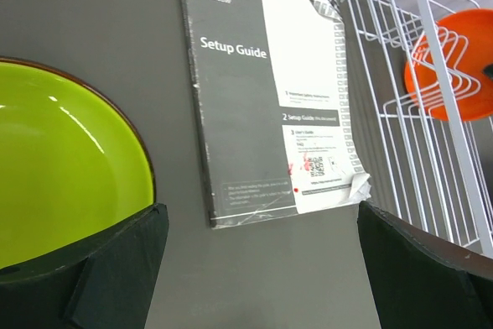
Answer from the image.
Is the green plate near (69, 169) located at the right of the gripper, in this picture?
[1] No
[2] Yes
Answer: [1]
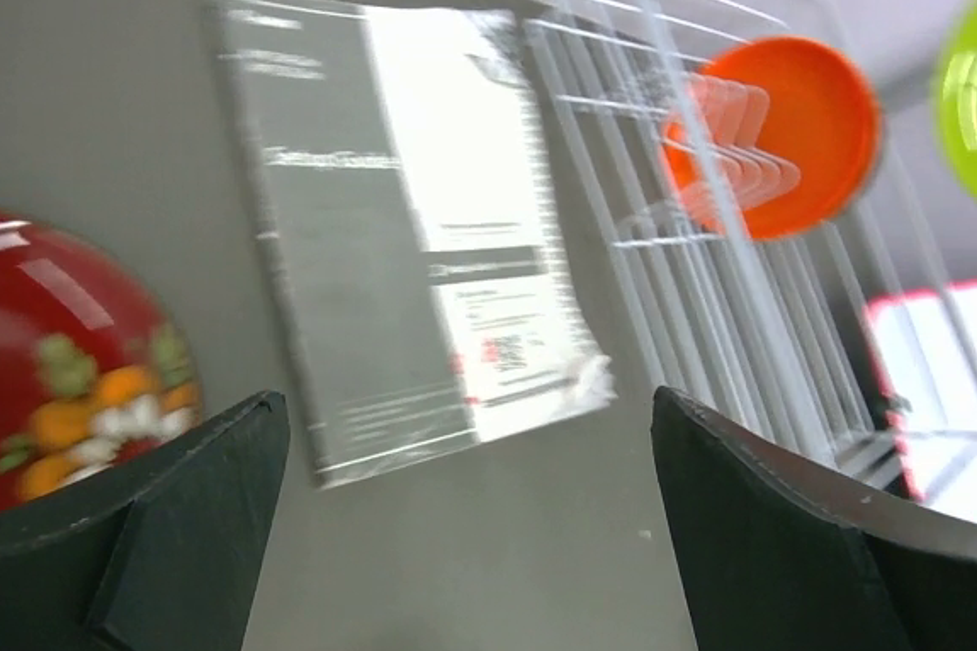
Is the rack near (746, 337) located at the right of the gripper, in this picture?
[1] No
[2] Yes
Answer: [2]
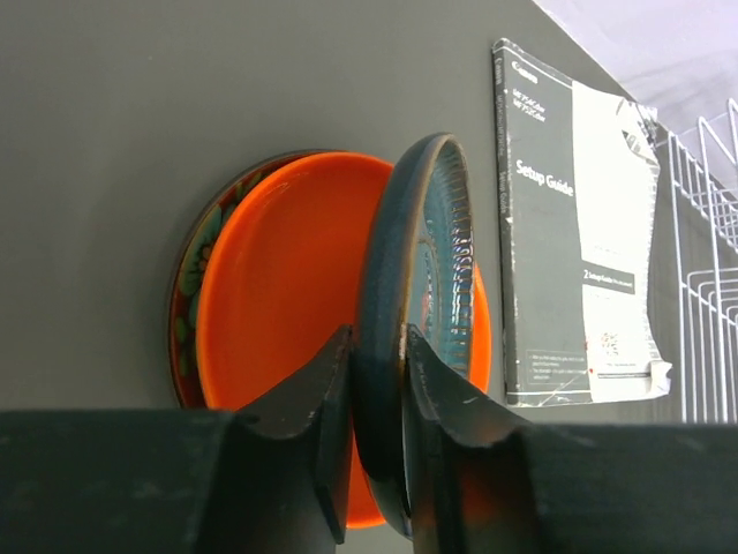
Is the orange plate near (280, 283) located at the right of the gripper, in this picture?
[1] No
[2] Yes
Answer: [1]
